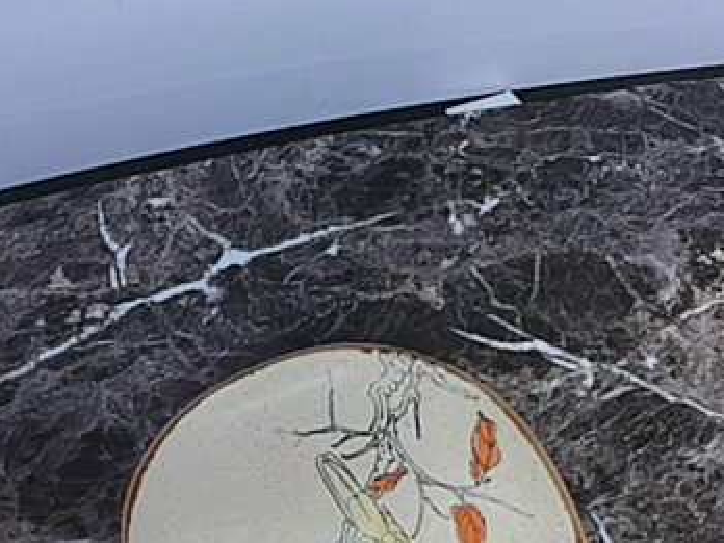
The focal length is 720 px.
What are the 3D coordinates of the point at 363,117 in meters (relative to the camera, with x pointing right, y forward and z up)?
(0.000, 0.497, 0.108)

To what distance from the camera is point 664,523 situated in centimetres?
32.1

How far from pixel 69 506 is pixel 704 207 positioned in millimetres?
437

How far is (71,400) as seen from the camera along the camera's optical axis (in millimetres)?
350

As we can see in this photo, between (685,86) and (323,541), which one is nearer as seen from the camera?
(323,541)

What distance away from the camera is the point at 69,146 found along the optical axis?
44.9cm

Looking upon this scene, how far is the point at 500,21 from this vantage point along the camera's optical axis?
489 millimetres

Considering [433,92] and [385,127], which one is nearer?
[385,127]

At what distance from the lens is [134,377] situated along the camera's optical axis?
0.361 metres

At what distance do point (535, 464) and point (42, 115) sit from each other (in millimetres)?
359

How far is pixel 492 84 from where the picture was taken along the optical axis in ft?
1.758

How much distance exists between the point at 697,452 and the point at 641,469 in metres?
0.036

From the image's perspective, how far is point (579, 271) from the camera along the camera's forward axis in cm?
41.7

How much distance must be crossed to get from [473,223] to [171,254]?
0.602ft

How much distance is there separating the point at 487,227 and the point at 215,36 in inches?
8.20

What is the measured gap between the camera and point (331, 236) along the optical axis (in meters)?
0.425

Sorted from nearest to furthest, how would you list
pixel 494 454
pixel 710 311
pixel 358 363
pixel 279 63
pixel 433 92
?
pixel 494 454 < pixel 358 363 < pixel 710 311 < pixel 279 63 < pixel 433 92

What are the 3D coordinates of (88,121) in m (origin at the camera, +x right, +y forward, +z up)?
(-0.181, 0.439, 0.096)

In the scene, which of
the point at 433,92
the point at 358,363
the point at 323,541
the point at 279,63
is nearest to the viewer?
the point at 323,541

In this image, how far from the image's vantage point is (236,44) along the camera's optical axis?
1.426 ft

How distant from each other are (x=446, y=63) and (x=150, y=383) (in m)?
0.307

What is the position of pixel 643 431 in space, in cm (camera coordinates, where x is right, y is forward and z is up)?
(14.8, 35.3, -8.6)

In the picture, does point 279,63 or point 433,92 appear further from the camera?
point 433,92
